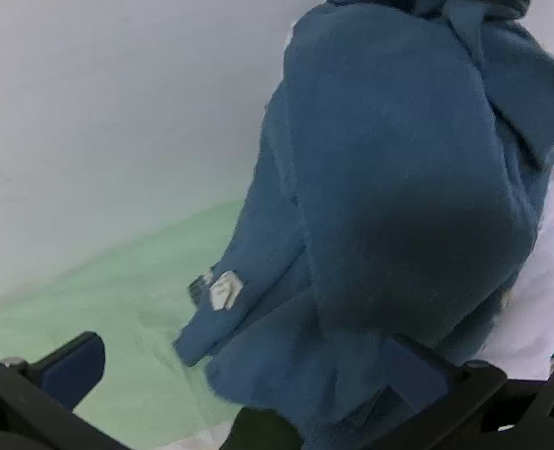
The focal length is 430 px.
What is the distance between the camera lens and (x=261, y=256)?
0.303 meters

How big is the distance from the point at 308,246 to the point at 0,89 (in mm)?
287

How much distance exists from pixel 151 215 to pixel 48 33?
0.216 m

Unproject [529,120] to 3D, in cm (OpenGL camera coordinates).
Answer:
(16.5, 6.9, -24.1)

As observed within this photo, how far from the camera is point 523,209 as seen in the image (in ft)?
0.760

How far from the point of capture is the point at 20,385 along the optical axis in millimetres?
78

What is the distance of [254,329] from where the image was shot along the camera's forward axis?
281 millimetres

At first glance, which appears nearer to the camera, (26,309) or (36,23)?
(36,23)

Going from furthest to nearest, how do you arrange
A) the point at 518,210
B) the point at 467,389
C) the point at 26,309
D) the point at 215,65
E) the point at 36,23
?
the point at 26,309 > the point at 215,65 > the point at 36,23 > the point at 518,210 > the point at 467,389

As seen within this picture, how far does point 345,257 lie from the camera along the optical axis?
25.3 cm

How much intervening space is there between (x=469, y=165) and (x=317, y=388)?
0.548 ft

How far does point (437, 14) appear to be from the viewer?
0.260 meters

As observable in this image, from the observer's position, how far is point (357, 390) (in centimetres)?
25.0

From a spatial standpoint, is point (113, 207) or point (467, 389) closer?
point (467, 389)

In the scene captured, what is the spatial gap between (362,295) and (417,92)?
12.6 cm

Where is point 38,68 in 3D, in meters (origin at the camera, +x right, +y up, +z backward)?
(-0.197, 0.133, -0.304)

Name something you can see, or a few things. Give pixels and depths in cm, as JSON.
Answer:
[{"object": "white wall", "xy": [3, 51], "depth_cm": 28.1}, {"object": "pale green sheet", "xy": [120, 287], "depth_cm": 41.2}]

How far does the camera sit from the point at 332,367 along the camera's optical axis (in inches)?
10.19
